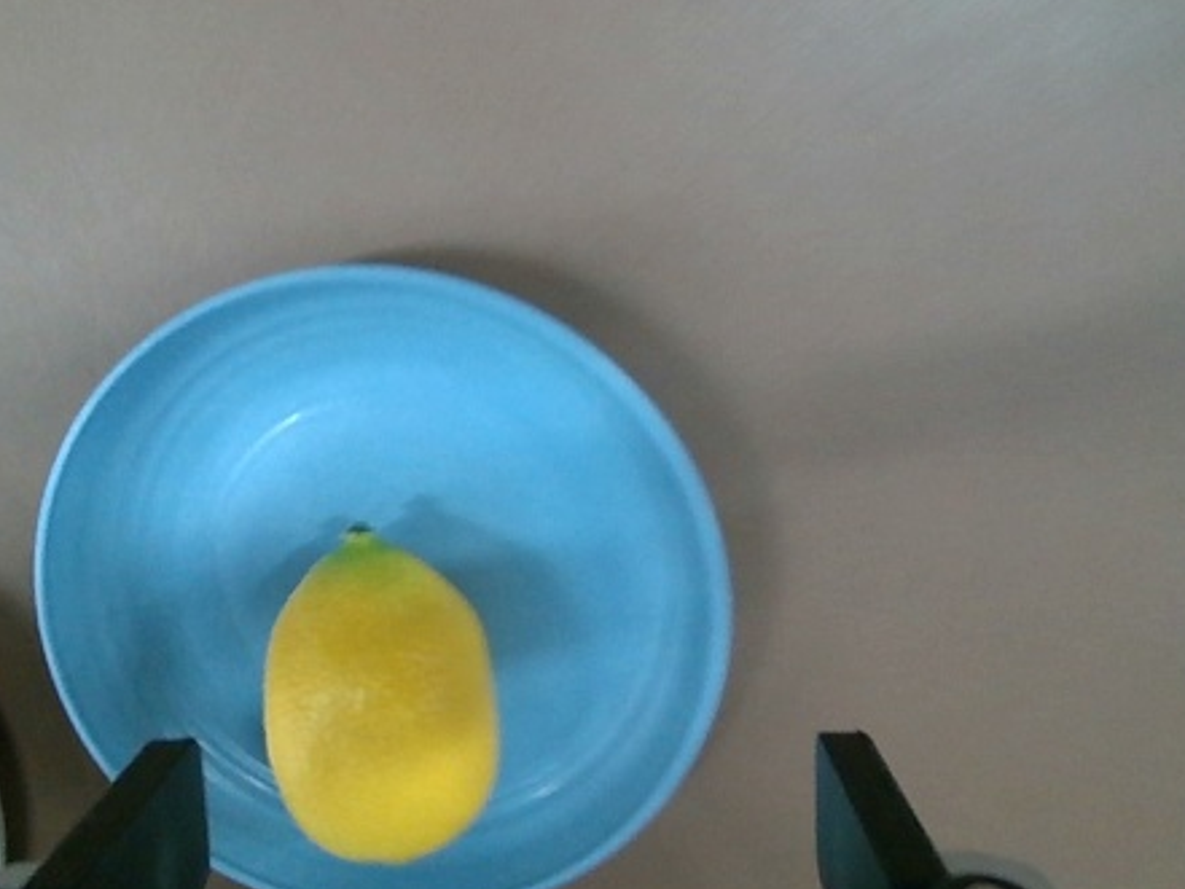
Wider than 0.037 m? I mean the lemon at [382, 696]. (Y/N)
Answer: Y
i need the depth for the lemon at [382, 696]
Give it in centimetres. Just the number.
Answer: 25.7
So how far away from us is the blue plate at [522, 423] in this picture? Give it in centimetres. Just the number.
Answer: 29.1
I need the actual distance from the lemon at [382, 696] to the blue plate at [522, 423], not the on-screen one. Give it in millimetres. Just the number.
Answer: 81
